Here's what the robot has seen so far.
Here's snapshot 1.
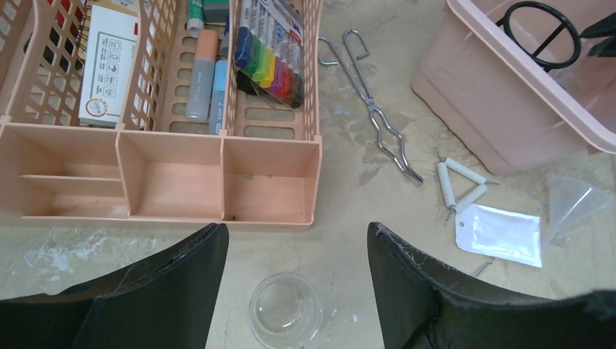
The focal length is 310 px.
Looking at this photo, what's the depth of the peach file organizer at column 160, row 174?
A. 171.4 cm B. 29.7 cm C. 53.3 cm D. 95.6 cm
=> B
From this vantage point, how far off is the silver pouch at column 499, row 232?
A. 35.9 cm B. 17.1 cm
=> A
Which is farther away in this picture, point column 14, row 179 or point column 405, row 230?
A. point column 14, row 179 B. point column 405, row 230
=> B
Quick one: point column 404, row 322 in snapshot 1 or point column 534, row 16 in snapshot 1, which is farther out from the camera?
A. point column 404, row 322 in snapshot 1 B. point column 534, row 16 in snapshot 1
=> B
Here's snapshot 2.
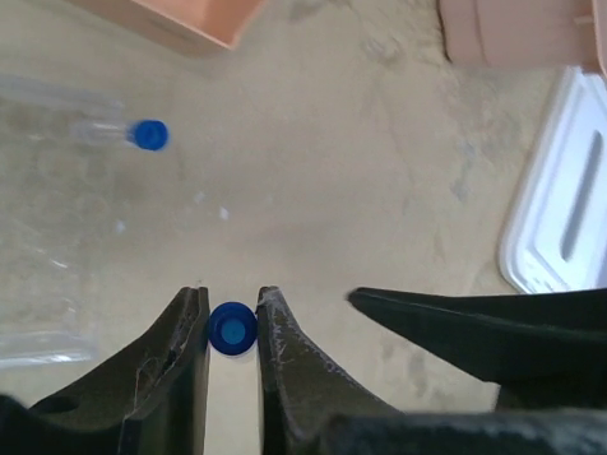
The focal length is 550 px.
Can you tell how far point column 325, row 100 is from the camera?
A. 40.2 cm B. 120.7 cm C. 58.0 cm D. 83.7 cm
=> A
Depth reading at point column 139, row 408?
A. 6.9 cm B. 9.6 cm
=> A
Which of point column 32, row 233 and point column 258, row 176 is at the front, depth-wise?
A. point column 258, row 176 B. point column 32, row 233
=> B
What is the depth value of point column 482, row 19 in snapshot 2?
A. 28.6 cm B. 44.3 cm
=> B
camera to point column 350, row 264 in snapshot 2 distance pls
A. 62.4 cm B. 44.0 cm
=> B
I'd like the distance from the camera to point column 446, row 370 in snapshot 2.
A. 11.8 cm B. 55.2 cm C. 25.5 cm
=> B
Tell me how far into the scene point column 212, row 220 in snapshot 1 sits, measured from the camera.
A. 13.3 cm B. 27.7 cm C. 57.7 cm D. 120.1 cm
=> B
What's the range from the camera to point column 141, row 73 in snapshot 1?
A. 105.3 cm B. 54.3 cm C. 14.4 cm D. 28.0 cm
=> D
